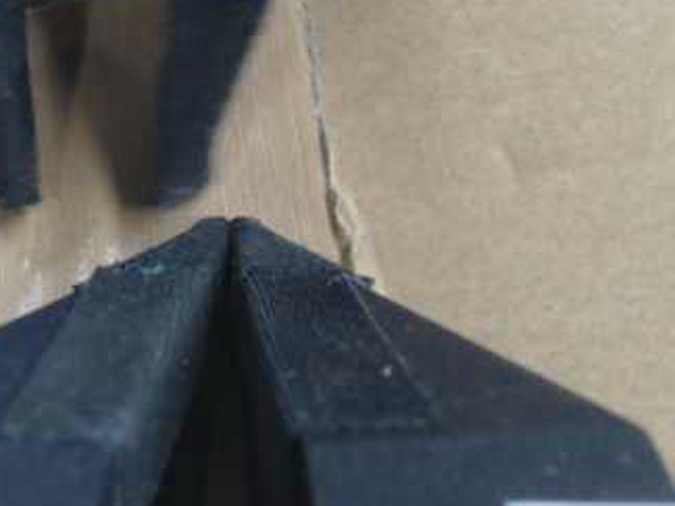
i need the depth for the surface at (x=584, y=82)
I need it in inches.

5.8

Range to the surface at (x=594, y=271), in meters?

0.137

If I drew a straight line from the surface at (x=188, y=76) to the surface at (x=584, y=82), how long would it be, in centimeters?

4.7

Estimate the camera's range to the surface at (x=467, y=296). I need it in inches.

5.9

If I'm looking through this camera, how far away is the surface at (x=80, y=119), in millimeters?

144

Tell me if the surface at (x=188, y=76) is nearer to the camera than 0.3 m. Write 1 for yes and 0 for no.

1

